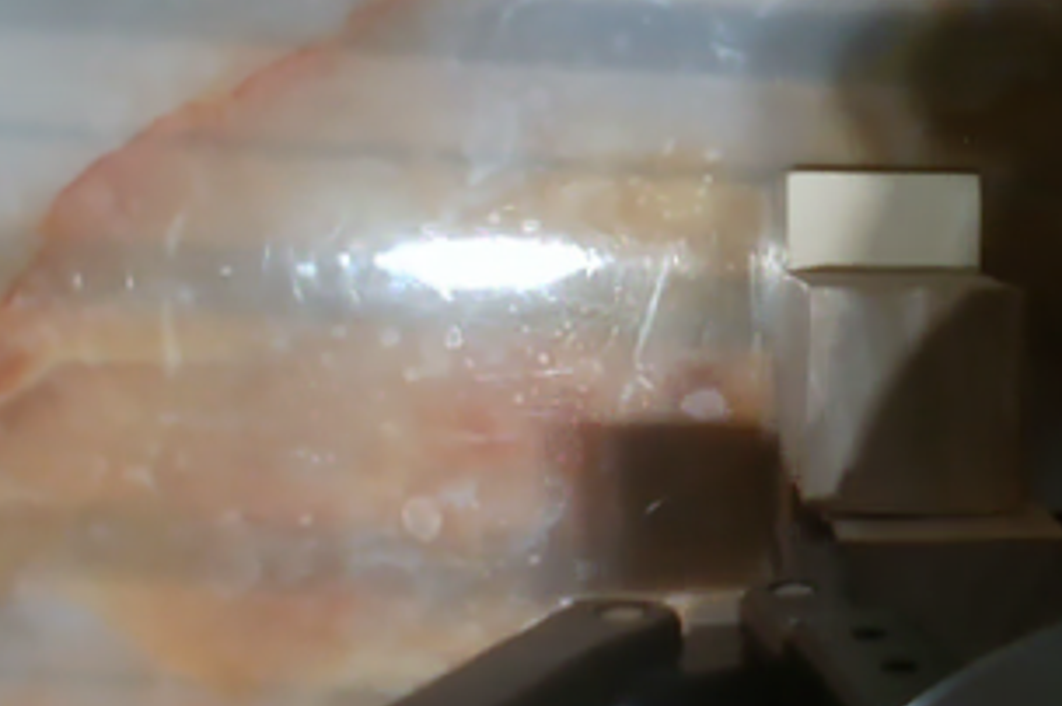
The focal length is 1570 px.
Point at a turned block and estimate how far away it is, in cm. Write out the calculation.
Pixel: (903, 340)
Opposite edges: (899, 274), (899, 512)
Apparent size = 512 - 274 = 238 px
Real size: about 3.0 cm
Distance from the camera = focal length * real size / apparent size = 1570 * 3.0 / 238 = 19.8 cm
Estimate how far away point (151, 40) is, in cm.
26.5
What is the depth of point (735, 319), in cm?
26.5
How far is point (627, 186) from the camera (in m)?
0.265
